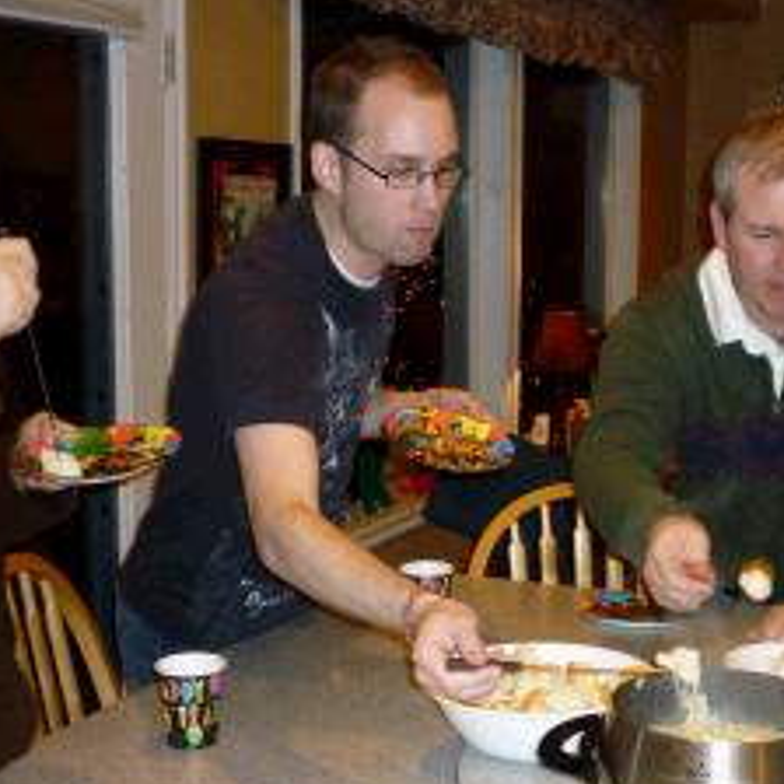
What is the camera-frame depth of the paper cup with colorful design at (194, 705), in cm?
152.6
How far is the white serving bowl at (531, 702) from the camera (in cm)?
144.8
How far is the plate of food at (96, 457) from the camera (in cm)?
180.5
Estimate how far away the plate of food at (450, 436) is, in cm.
198.9
